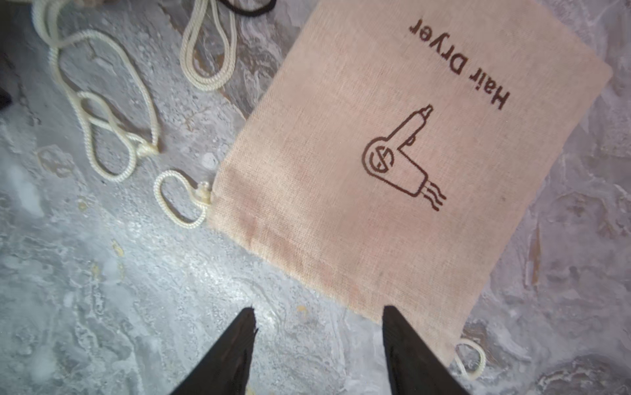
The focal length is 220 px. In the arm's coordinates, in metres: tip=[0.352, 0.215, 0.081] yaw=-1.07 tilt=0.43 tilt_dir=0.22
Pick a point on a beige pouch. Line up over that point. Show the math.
Beige pouch: pixel (424, 104)
Spot straight below the gripper: (305, 263)
Error right in the picture ~ 0.085 m
Error up in the picture ~ 0.108 m
Picture right, in the arm's axes = (cos(yaw), sin(yaw)) = (cos(-1.07), sin(-1.07)) = (0.480, -0.877)
Picture up, in the arm's axes = (-sin(yaw), cos(yaw)) = (0.877, 0.480)
Move = error right * picture right + error up * picture up = 0.085 * (0.480, -0.877) + 0.108 * (0.877, 0.480) = (0.136, -0.023) m
Target = tip + move = (0.352, 0.215) + (0.136, -0.023) = (0.488, 0.192) m
Length of the move = sqrt(0.136**2 + (-0.023)**2) = 0.138 m
Lined up before moving (within 0.02 m)? 0.138 >= 0.02, so no
